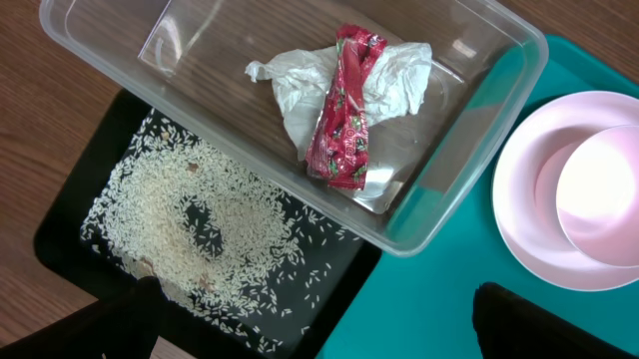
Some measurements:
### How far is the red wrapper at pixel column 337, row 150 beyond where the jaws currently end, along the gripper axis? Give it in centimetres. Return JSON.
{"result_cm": 18.1}

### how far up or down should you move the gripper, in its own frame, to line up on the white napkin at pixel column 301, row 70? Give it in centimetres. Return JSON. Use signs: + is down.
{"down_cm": -3.8}

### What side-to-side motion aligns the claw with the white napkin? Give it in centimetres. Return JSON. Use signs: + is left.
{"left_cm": 1.6}

